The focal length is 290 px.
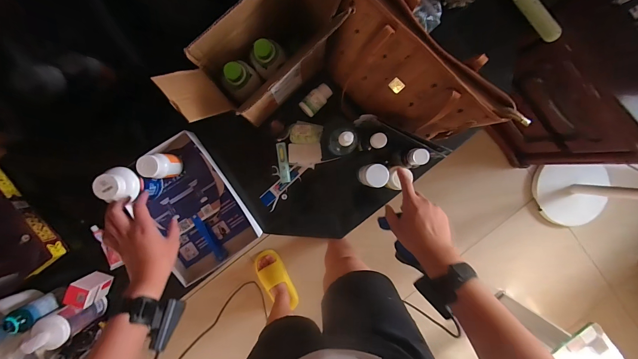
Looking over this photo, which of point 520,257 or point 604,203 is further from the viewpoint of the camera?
point 520,257

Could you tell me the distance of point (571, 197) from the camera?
1.19 m

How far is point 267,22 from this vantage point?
51.9cm

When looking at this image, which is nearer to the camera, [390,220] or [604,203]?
[390,220]

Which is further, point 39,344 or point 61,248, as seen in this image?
point 61,248

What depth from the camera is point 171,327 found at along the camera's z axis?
423 millimetres

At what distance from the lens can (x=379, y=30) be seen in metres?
0.49

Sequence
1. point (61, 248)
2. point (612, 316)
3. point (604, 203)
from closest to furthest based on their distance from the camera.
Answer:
point (61, 248) → point (604, 203) → point (612, 316)

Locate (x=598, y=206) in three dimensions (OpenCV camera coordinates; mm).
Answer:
(1098, 105, 1158)

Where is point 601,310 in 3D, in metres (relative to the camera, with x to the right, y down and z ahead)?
(1.260, 0.585, 1.315)

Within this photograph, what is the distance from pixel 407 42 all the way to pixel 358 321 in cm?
47.8

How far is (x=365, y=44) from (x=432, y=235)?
0.34 meters

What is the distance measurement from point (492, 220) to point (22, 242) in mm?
1503

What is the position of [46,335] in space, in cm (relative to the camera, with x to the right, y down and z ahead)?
(-49.8, 28.4, 53.8)

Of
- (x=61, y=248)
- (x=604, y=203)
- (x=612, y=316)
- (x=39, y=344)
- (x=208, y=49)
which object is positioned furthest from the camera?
(x=612, y=316)

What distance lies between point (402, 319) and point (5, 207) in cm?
83.4

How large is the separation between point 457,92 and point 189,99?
421mm

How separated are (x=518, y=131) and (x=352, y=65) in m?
0.89

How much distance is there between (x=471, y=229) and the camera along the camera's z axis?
1254 millimetres

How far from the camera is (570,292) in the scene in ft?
4.42

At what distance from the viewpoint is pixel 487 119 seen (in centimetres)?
49.5

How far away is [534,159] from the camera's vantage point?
1159mm

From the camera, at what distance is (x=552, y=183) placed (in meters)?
1.20
